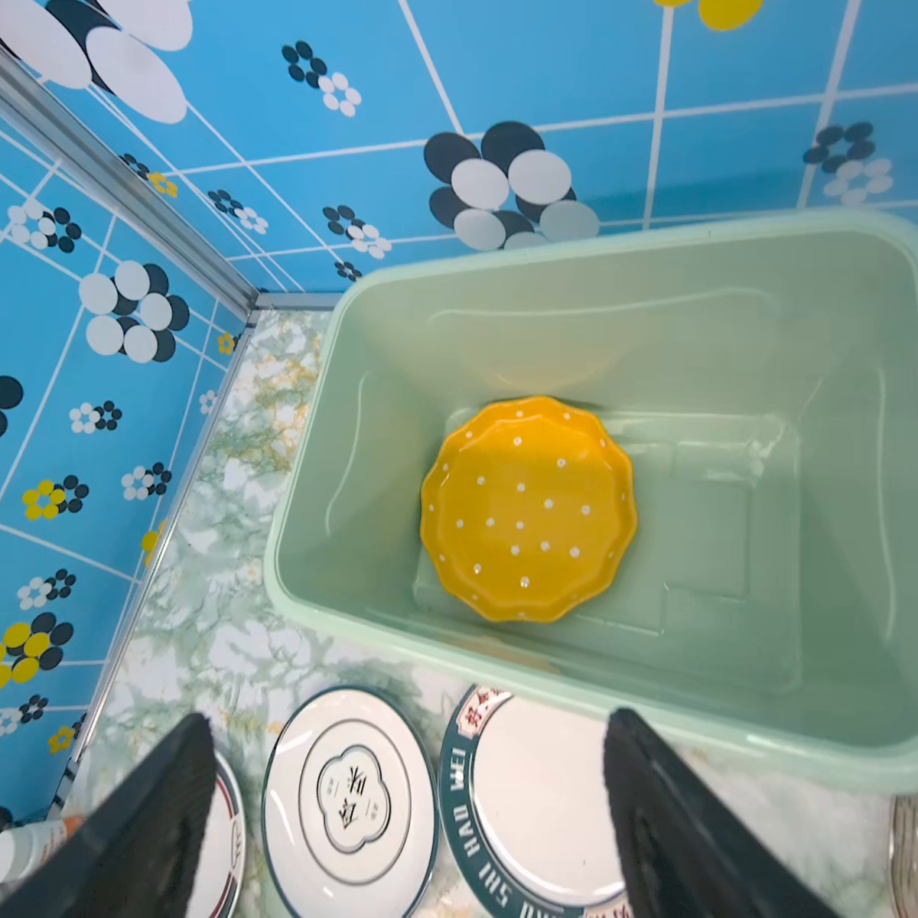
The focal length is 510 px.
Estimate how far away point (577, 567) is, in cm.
42.8
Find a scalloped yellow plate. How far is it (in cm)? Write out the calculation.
Position in the image: (530, 521)
Edge pixels: (440, 579), (616, 444)
Size in the image = sqrt((616 - 440)**2 + (579 - 444)**2) = 222 px
True size ~ 19.1 cm
Distance from the camera = focal length * true size / size in the image = 510 * 19.1 / 222 = 43.9 cm
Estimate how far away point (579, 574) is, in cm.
42.5
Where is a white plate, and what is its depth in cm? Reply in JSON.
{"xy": [346, 782], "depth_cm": 46.7}
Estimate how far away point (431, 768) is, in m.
0.429
